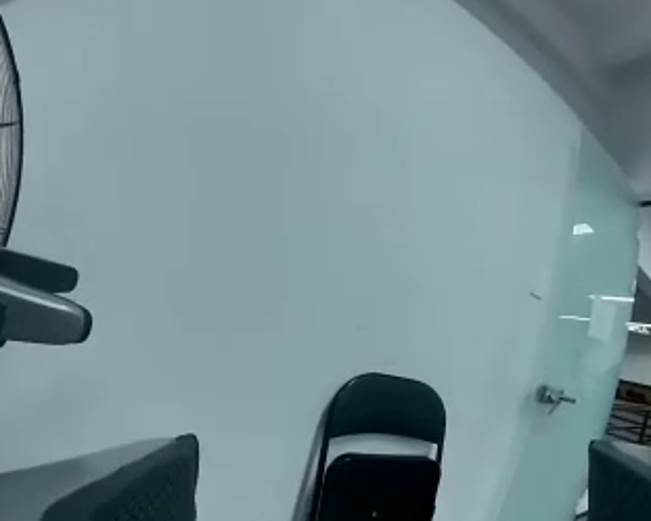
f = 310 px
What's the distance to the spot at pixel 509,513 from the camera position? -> approximately 94.5 cm
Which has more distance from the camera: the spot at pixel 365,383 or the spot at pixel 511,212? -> the spot at pixel 511,212
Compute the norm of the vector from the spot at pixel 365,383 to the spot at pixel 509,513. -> approximately 97.1 cm
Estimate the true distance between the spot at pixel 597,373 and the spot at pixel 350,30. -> approximately 192.5 cm
